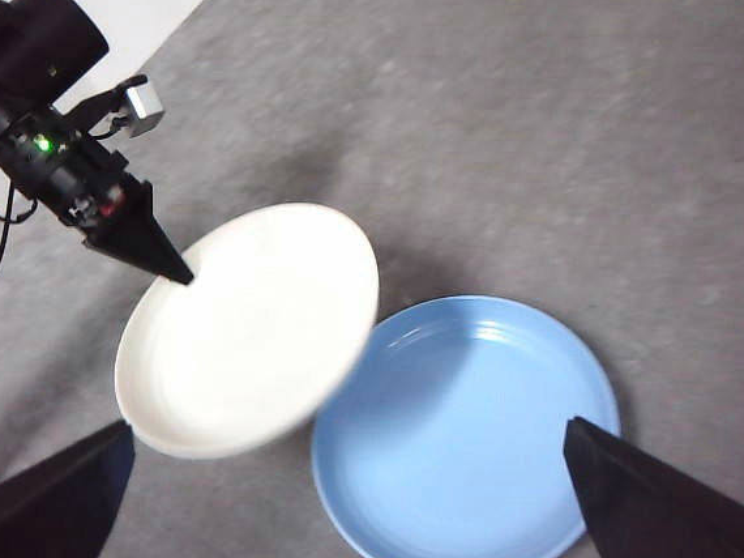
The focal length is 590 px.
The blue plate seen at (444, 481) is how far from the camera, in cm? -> Maybe 39.0 cm.
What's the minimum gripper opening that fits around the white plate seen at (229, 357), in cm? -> Maybe 18.8 cm.
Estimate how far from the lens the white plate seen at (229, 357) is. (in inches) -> The camera is 15.6 in from the white plate seen at (229, 357).
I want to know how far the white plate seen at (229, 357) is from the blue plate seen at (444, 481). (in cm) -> That's roughly 16.6 cm.
